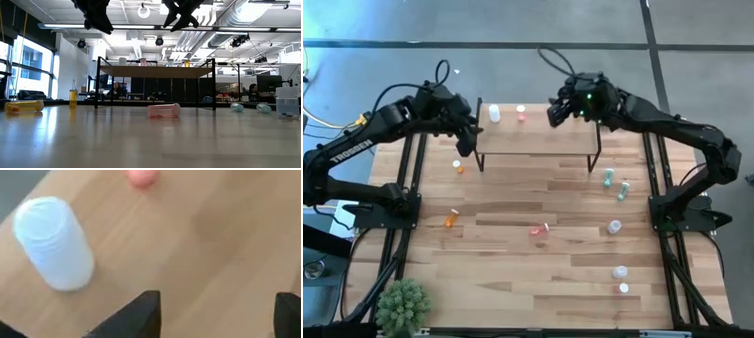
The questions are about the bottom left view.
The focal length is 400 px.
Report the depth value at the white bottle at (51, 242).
about 0.204 m
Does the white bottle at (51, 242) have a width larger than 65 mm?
nope
